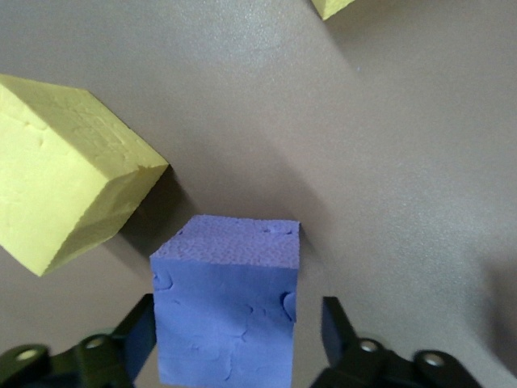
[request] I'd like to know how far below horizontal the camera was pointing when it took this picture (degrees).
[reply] 75°
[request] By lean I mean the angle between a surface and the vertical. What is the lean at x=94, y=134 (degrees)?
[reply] 0°
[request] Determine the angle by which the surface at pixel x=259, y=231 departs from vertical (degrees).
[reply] 1°
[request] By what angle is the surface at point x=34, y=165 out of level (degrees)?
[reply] 2°
